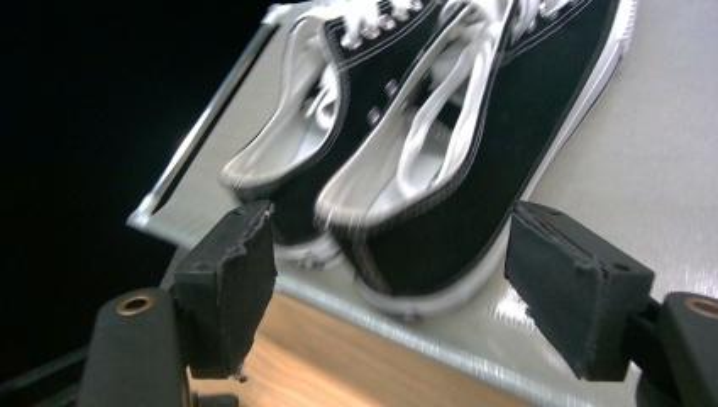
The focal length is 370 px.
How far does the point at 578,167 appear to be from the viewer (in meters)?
0.319

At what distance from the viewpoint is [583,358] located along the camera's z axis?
0.241ft

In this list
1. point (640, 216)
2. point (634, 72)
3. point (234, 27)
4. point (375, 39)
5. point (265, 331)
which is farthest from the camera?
point (234, 27)

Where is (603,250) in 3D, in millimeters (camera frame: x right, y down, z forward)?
(51, 9, 75)

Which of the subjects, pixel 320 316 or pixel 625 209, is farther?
pixel 320 316

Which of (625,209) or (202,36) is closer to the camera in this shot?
(625,209)

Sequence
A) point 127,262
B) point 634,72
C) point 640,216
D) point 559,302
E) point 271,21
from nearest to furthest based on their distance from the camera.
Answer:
point 559,302
point 640,216
point 634,72
point 271,21
point 127,262

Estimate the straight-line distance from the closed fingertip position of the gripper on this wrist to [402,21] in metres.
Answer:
0.150

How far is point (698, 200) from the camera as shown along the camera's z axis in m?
0.274

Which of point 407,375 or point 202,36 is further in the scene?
point 202,36

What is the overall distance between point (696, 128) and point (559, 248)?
1.048 ft

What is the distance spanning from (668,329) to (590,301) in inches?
0.49

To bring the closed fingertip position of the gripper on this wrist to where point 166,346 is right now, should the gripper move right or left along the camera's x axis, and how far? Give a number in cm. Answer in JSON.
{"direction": "left", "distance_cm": 3.9}

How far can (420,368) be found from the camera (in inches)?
13.58

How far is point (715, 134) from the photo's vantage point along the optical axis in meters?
0.286

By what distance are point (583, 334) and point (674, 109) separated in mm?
335

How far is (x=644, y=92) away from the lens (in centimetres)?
31.9

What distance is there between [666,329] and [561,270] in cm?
2.1

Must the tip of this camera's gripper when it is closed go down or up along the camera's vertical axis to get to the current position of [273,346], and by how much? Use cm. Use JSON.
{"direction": "down", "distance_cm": 15.8}

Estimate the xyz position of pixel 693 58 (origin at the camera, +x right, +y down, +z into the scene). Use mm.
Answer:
(288, -125, 314)

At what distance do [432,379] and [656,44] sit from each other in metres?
0.367

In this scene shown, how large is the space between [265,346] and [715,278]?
1.366 feet

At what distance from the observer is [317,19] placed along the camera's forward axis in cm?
19.9

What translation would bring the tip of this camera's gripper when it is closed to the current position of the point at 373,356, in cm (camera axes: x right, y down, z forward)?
(0.7, 14.6, 25.8)

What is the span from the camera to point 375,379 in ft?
1.181

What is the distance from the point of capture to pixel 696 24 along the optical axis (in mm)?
325

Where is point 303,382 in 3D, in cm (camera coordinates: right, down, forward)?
(-5.7, 19.0, 39.2)
